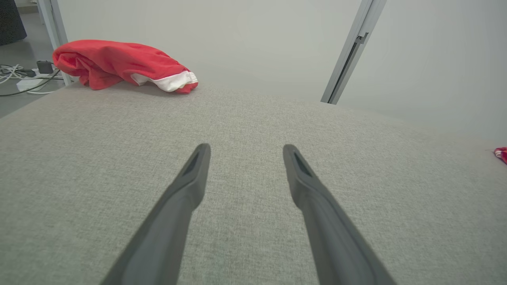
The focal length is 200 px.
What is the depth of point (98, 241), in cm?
14.0
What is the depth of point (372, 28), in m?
0.595
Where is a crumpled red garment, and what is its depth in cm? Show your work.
Position in the image: (119, 63)
Edges: (54, 63), (188, 69)
Span in the image = sqrt((188 - 54)^2 + (69 - 63)^2) = 134 px
Physical span ≈ 21.5 cm
Distance from the camera = focal length * physical span / span in the image = 200 * 21.5 / 134 = 32.1 cm
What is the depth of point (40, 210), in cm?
14.9
